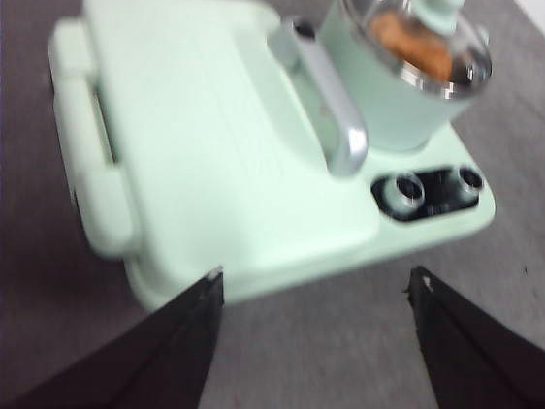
At what distance from the camera does the lid located at (456, 2) appear?
(a) 144.3 centimetres
(b) 36.6 centimetres
(c) 72.7 centimetres
(b)
How far forward, along the gripper's axis, is the potatoes located at (412, 41) from the tips of the jaws?
(a) 61.8 centimetres
(b) 29.9 centimetres
(b)
I'm aiming for the lid located at (456, 2): left or right from here?
(a) left
(b) right
(b)
Relative to the hand, does the potatoes located at (412, 41) fall on the left or right?
(a) right
(b) left
(a)
